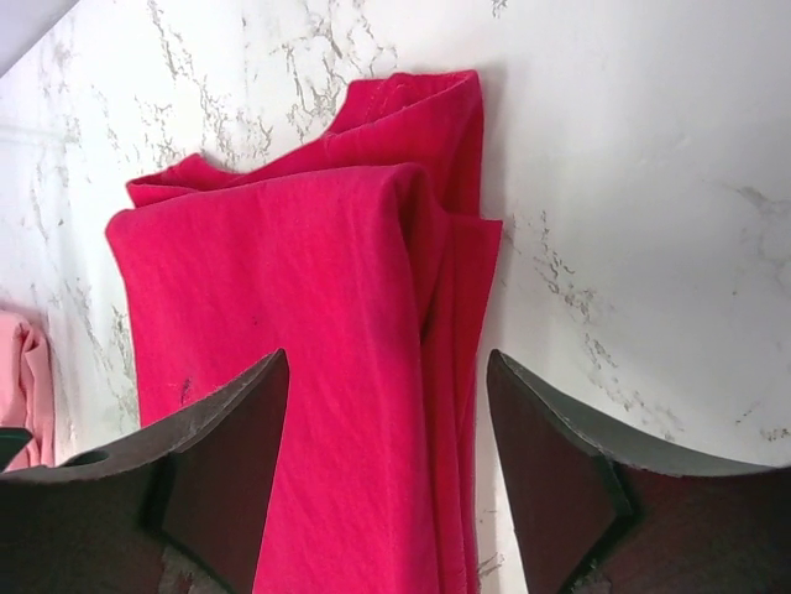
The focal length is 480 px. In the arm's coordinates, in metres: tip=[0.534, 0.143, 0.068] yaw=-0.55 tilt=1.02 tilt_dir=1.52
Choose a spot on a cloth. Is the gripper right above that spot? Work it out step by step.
Cloth: at (347, 254)
Going straight down, the gripper lands at: (420, 358)
Offset right in the image ≈ -0.027 m
Offset up in the image ≈ 0.036 m
Image right, in the arm's axes = (cos(yaw), sin(yaw)) = (cos(-0.55), sin(-0.55)) = (0.853, -0.523)
Image up, in the arm's axes = (-sin(yaw), cos(yaw)) = (0.523, 0.853)
Move = offset right · image right + offset up · image up = -0.027 · (0.853, -0.523) + 0.036 · (0.523, 0.853) = (-0.004, 0.045) m
New position = tip + move = (0.534, 0.143) + (-0.004, 0.045) = (0.530, 0.188) m
Length of the move = √((-0.004)² + 0.045²) = 0.045 m
Lined up (within 0.02 m)? 0.045 ≥ 0.02, so no
